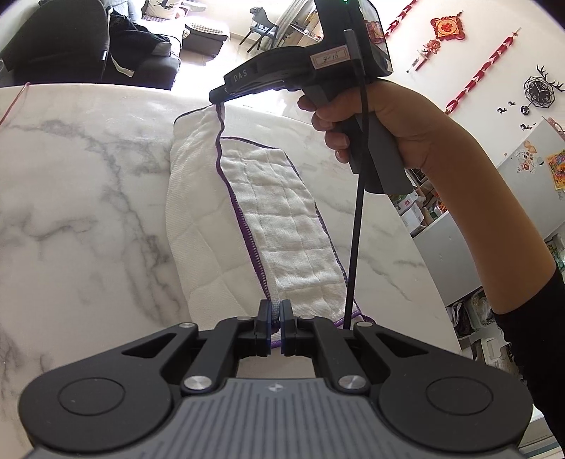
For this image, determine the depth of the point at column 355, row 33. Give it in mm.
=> Close to 130 mm.
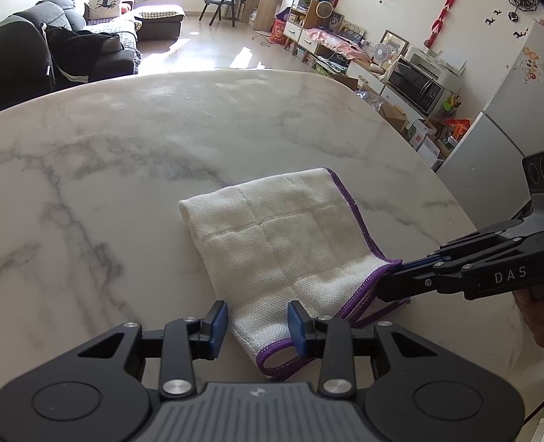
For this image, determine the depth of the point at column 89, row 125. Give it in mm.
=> Close to 250 mm.
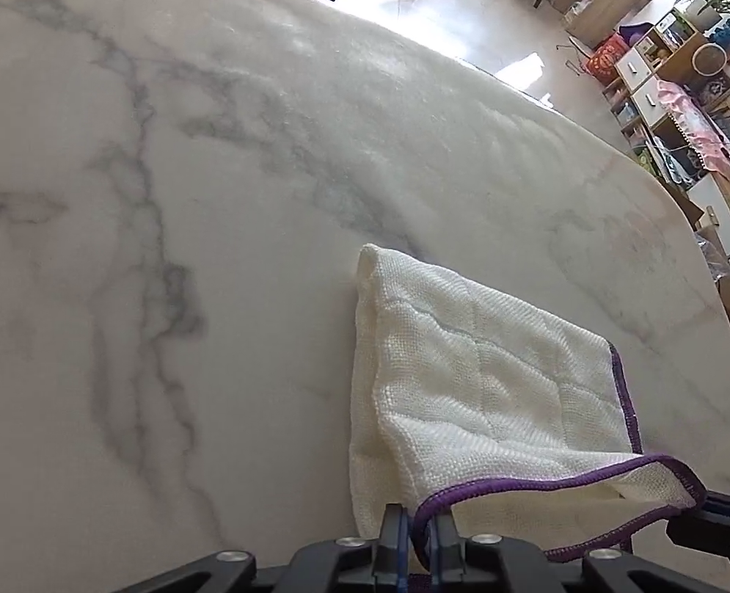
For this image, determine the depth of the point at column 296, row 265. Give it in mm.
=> Close to 236 mm.
